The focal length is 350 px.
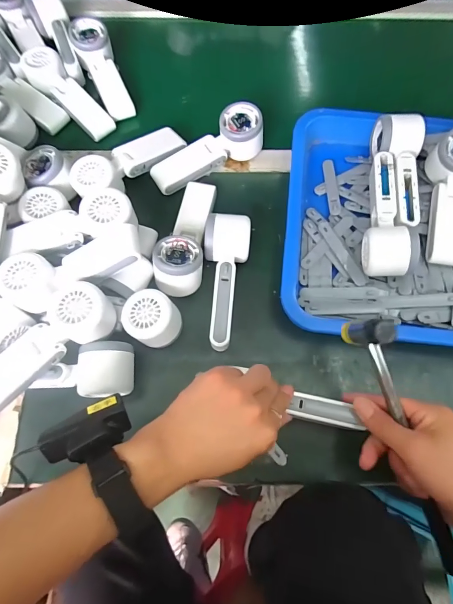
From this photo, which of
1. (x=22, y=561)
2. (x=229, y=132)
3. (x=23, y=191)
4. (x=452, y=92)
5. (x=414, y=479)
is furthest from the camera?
(x=452, y=92)

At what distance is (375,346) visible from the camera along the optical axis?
1.097ft

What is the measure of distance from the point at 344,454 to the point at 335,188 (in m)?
0.342

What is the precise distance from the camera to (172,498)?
1.046m

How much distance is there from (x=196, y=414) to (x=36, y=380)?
192 mm

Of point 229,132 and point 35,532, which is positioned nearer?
point 35,532

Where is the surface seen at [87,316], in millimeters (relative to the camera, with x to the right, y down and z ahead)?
(-140, 14, 354)

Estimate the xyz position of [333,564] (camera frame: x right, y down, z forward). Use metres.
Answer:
(0.103, 0.254, 0.341)

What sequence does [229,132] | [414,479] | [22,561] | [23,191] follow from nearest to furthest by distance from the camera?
[22,561]
[414,479]
[23,191]
[229,132]

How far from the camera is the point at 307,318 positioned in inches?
16.09

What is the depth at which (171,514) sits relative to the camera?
1030mm

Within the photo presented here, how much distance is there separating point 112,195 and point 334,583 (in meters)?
0.458

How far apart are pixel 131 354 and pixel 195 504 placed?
2.858ft

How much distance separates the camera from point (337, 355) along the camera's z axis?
0.421 meters

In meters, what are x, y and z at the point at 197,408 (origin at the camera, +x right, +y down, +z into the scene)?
(-0.023, 0.085, 0.282)

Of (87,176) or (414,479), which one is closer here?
(414,479)

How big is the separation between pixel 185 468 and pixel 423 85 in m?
1.061

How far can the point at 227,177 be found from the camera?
511mm

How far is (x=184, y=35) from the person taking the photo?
0.744m

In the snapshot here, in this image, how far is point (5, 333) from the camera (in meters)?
0.393

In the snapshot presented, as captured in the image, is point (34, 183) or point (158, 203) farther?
point (158, 203)

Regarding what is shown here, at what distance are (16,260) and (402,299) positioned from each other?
1.473 feet

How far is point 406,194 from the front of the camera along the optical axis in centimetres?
43.7
